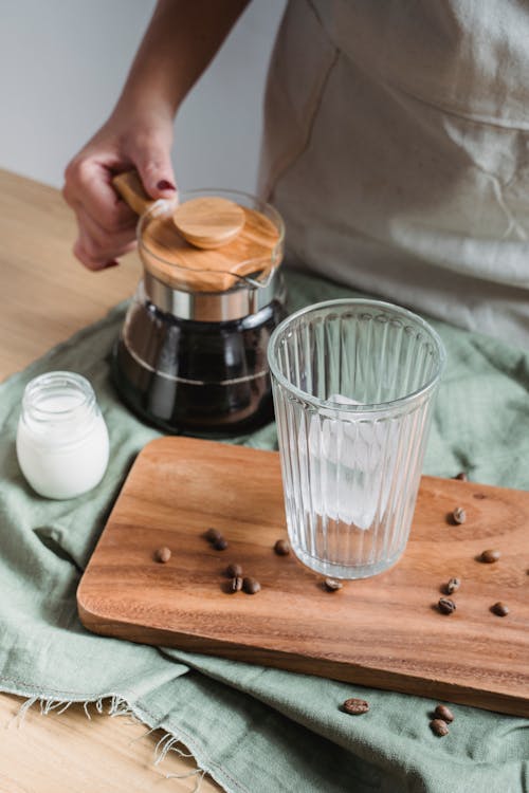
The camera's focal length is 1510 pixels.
Prompt: Which is farther out, the glass coffee carafe at (203,323) or the glass rim at (364,405)?
Response: The glass coffee carafe

Prompt: How far from the camera would you say the ribbed drinking glass is?
Response: 29.6 inches

Prompt: Depth ordering question: the wooden lid on carafe at (202,261) in front of the spot at pixel (255,44) relative to the camera?
Response: Yes

Prompt: Estimate, in the real 3D scene, the distance from the ribbed drinking glass at (352,428) to the wooden lid on carafe at (202,261).
Response: 5.8 inches

Prompt: What depth does the camera see the white cream in jar at?
Response: 32.9 inches

Prompt: distance from camera to the spot at pixel (127,482)?
Response: 33.4 inches

